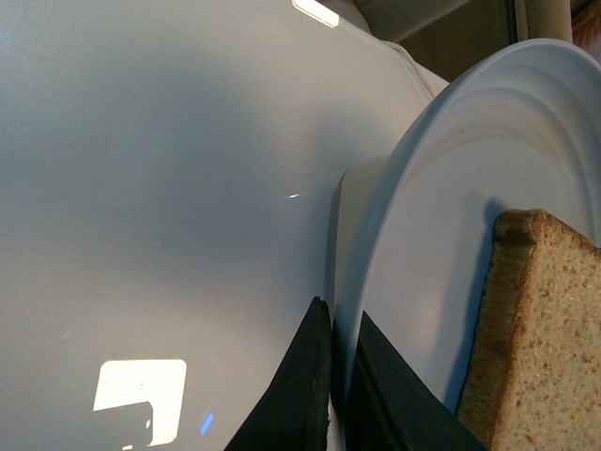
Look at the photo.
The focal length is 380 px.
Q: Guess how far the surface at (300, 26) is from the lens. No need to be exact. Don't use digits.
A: forty-eight centimetres
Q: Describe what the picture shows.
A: A dark gripper is at the rim of a tilted white plate with a slice of brown-crusted bread on it, above a shiny pale surface.
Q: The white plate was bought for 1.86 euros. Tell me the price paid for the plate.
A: The plate cost 1.86 euros.
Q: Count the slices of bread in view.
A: One slice
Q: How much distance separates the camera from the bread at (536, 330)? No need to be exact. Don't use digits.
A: thirteen centimetres
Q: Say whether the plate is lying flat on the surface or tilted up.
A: The plate is tilted up.
